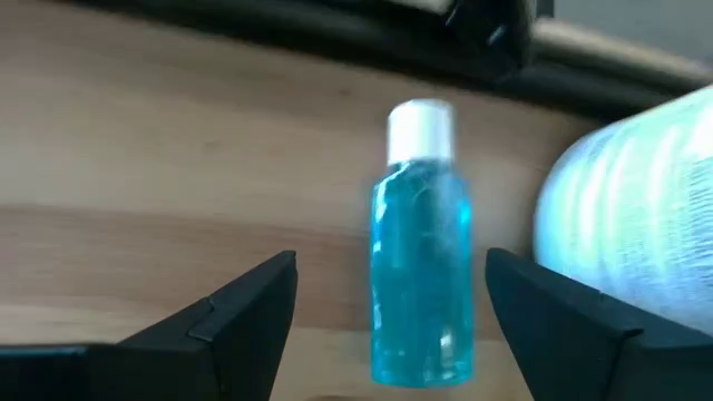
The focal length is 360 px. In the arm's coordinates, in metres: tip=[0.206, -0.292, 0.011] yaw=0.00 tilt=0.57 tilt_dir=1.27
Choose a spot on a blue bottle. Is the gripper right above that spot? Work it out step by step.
Blue bottle: at (421, 279)
Spot straight below the gripper: (398, 261)
Gap right in the image ≈ 0.006 m
Gap up in the image ≈ -0.005 m
Image right, in the arm's axes = (cos(yaw), sin(yaw)) = (cos(0.00), sin(0.00)) = (1.000, 0.000)
Image up, in the arm's axes = (-sin(yaw), cos(yaw)) = (0.000, 1.000)
Move = gap right × image right + gap up × image up = 0.006 × (1.000, 0.000) + (-0.005) × (0.000, 1.000) = (0.006, -0.005) m
Goal = tip + move = (0.206, -0.292) + (0.006, -0.005) = (0.212, -0.297) m
Length of the move = √(0.006² + (-0.005)²) = 0.008 m
Lined up (within 0.02 m)? 0.008 < 0.02, so yes
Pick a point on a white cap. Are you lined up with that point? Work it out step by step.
White cap: at (421, 131)
Spot straight below the gripper: (398, 261)
Gap right in the image ≈ 0.006 m
Gap up in the image ≈ 0.038 m
Image right, in the arm's axes = (cos(yaw), sin(yaw)) = (cos(0.00), sin(0.00)) = (1.000, 0.000)
Image up, in the arm's axes = (-sin(yaw), cos(yaw)) = (0.000, 1.000)
Move = gap right × image right + gap up × image up = 0.006 × (1.000, 0.000) + 0.038 × (0.000, 1.000) = (0.006, 0.038) m
Goal = tip + move = (0.206, -0.292) + (0.006, 0.038) = (0.212, -0.254) m
Length of the move = √(0.006² + 0.038²) = 0.038 m
Lined up (within 0.02 m)? 0.038 ≥ 0.02, so no
